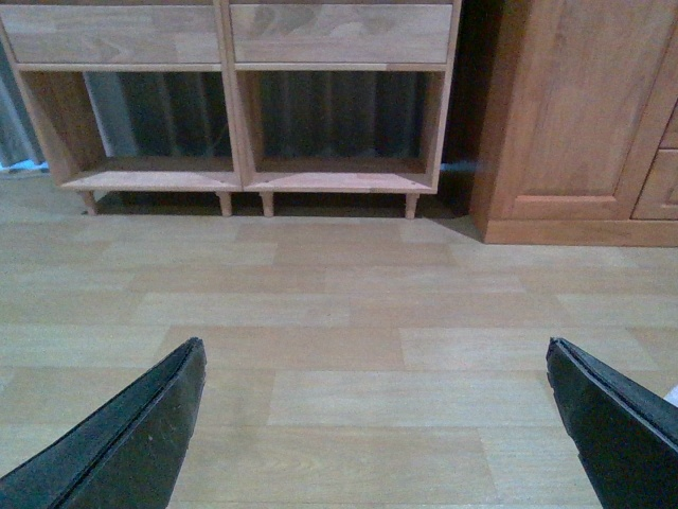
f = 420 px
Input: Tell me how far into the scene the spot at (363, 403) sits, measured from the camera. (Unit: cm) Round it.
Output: 74 cm
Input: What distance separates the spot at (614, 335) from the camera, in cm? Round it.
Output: 89 cm
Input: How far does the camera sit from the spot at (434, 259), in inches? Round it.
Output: 44 in
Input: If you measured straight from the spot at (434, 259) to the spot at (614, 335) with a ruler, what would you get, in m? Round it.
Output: 0.44 m
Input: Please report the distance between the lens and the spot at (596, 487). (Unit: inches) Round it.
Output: 3 in
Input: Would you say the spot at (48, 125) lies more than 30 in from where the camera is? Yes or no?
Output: yes
